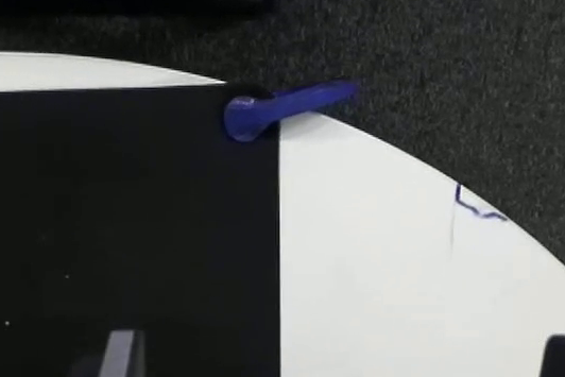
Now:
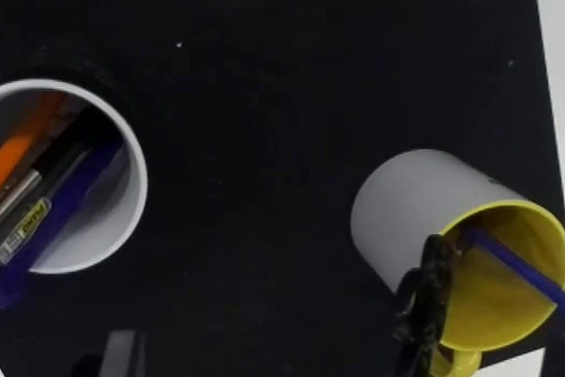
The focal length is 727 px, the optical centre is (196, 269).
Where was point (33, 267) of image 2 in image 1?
out of view
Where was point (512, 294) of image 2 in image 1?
out of view
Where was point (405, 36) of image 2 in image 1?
[176, 369]
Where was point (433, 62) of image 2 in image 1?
out of view
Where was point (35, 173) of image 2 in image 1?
out of view
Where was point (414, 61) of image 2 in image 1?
out of view
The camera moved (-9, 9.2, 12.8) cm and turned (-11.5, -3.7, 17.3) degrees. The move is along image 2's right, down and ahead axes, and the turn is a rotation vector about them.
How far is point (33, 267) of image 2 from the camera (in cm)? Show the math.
Same point in image 1: out of view, so can't triangulate
Depth ≈ 33.0 cm
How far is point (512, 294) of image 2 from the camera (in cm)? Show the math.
Same point in image 1: out of view, so can't triangulate
Depth ≈ 39.0 cm
